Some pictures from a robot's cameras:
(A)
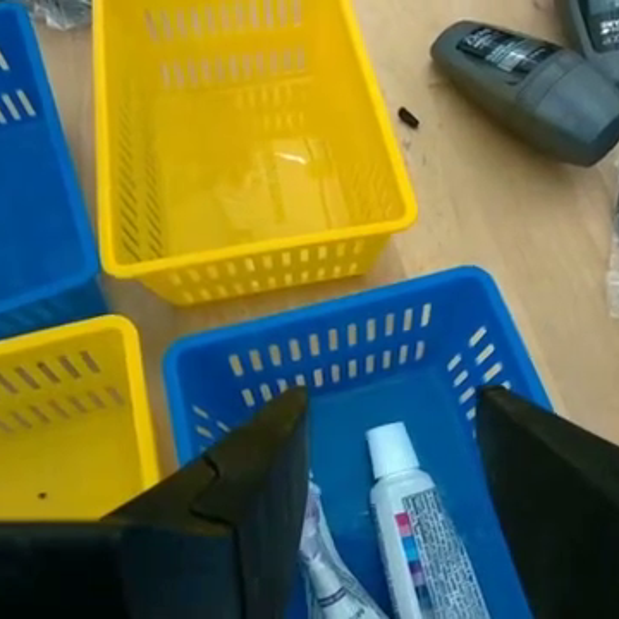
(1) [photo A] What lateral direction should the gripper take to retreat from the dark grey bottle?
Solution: left
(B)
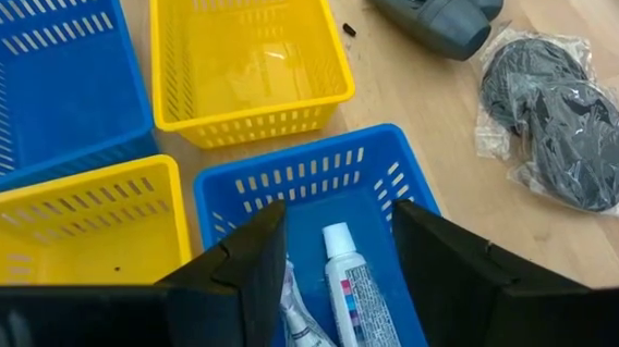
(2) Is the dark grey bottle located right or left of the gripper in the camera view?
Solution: right
